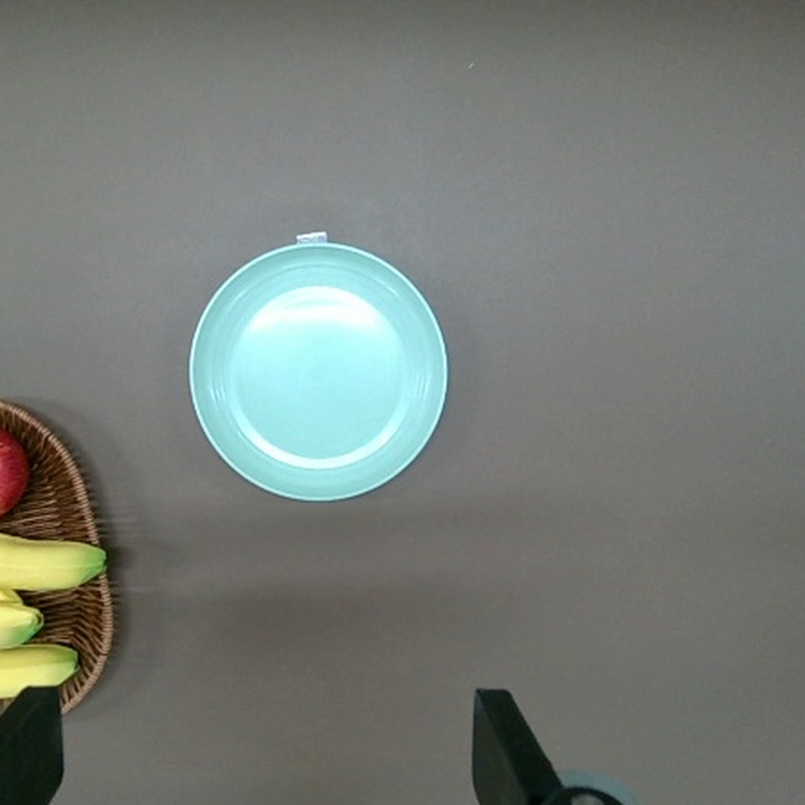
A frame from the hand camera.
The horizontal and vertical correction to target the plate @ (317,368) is 1.3 cm to the right and 8.4 cm up.
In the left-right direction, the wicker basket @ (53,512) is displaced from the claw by 20.0 cm to the left.
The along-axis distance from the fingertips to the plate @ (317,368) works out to 39.4 cm.
